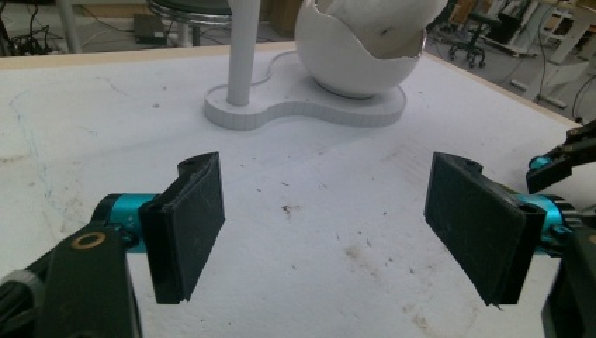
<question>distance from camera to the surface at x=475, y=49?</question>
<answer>About 3.18 m</answer>
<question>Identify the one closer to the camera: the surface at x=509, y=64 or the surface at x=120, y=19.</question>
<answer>The surface at x=120, y=19</answer>
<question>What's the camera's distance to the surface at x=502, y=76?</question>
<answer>About 2.88 m</answer>
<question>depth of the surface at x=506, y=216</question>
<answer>About 0.07 m</answer>
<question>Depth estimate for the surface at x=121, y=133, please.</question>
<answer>About 0.23 m</answer>
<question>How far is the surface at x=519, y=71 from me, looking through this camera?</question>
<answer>About 3.09 m</answer>
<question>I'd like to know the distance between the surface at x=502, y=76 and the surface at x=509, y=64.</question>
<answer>About 0.60 m</answer>
